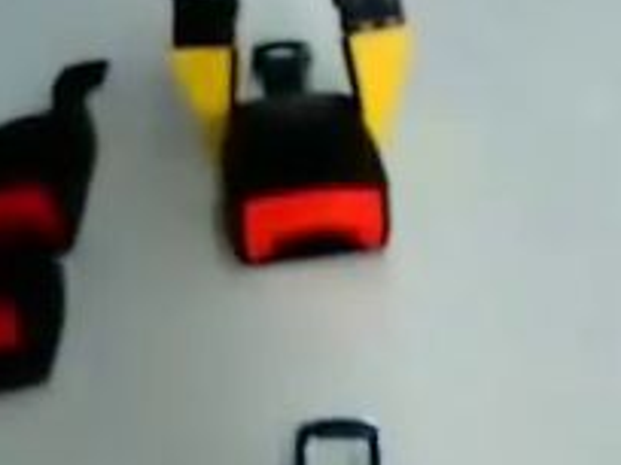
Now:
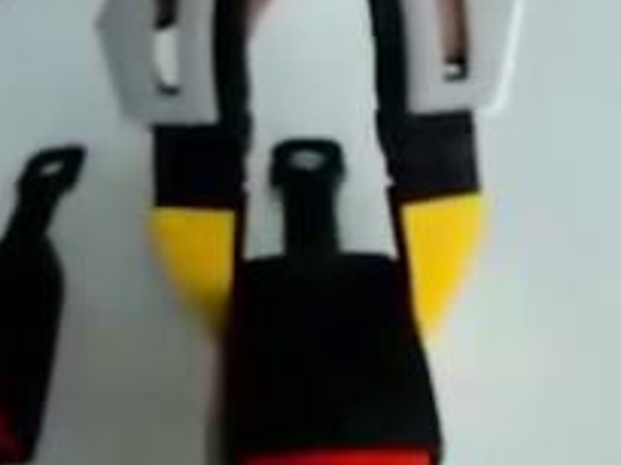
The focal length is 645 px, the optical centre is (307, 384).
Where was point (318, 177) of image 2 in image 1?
[290, 62]
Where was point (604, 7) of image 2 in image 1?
out of view
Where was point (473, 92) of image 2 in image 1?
out of view
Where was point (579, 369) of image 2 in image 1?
[513, 183]
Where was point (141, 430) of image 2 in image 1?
[160, 228]
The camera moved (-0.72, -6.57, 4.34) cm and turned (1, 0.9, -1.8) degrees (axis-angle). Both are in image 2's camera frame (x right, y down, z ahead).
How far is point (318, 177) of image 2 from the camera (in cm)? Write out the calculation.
Same point in image 1: (290, 62)
Lens distortion: too large to triangulate
Estimated depth ≈ 22.7 cm
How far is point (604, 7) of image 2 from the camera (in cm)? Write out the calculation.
Same point in image 1: out of view, so can't triangulate
Estimated depth ≈ 37.7 cm
